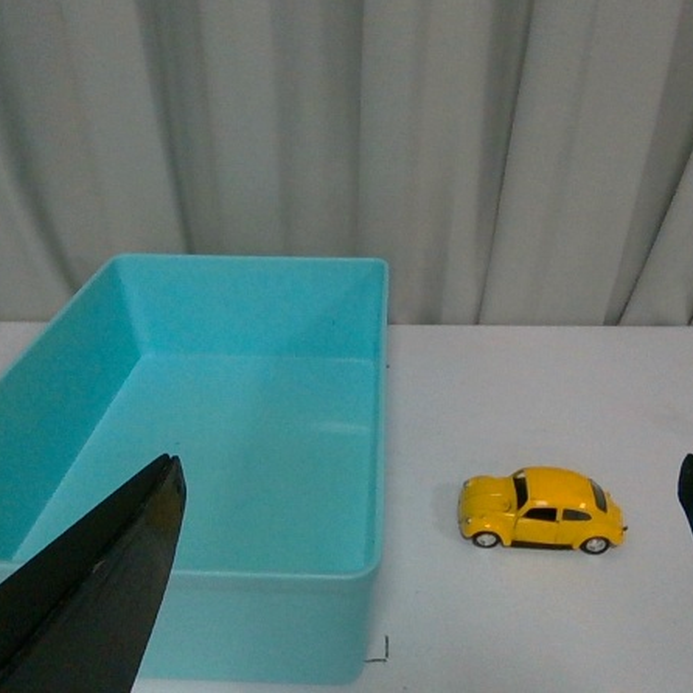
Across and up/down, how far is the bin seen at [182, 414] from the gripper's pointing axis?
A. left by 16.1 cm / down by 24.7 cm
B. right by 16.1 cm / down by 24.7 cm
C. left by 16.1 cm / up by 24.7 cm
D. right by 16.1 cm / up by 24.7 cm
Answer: A. left by 16.1 cm / down by 24.7 cm
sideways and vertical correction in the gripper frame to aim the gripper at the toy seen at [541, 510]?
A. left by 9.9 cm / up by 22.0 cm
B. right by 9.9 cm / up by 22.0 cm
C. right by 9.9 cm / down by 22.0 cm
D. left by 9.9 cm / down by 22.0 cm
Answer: C. right by 9.9 cm / down by 22.0 cm
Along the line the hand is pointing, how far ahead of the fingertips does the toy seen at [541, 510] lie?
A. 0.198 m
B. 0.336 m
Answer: A. 0.198 m
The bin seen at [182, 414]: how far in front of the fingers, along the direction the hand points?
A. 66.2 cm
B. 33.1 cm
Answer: B. 33.1 cm
